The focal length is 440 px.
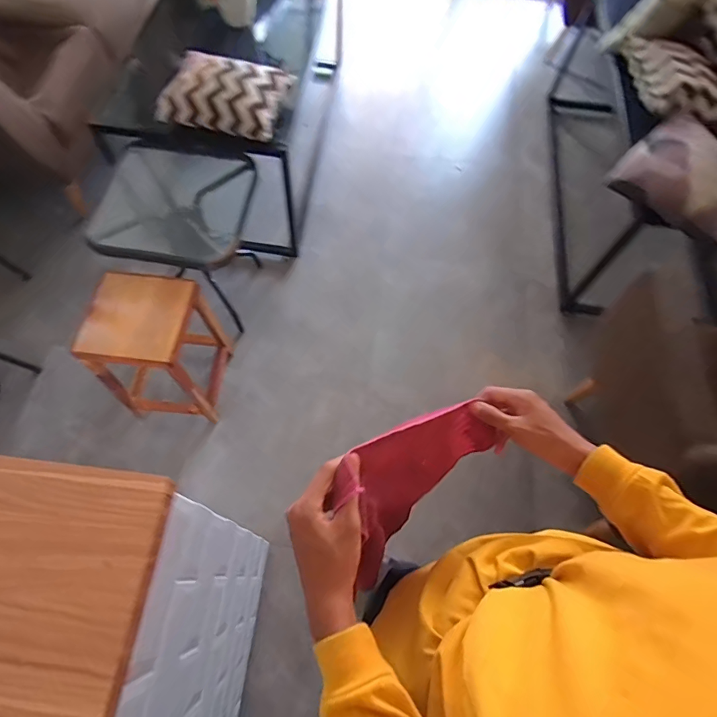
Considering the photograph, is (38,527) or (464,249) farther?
(464,249)

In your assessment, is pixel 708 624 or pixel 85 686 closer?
pixel 708 624

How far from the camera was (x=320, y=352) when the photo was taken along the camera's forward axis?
1.601m

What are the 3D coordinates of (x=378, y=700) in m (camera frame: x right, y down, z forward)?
(0.014, 0.267, 0.324)

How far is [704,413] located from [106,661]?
147.4 centimetres

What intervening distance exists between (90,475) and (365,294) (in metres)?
1.466

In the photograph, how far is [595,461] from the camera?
0.475m

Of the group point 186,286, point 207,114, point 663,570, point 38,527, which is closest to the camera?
point 663,570

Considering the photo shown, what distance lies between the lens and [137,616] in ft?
1.371

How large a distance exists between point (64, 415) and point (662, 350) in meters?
1.876

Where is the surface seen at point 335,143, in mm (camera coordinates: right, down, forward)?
(-111, -939, 2013)

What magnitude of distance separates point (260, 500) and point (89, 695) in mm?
1025

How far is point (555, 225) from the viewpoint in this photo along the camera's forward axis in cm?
186.5

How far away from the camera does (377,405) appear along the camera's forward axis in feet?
4.852

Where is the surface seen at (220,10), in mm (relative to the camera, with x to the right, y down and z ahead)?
(-487, -1205, 1608)

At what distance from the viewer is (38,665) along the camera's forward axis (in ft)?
1.253

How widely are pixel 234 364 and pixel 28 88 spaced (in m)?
1.524

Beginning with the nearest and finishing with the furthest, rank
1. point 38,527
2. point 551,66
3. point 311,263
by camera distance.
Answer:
point 38,527, point 311,263, point 551,66

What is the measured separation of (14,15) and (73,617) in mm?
2393

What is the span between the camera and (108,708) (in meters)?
0.375

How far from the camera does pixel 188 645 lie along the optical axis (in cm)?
61.7

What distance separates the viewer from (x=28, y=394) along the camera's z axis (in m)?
1.509

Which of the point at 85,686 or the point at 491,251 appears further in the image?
the point at 491,251
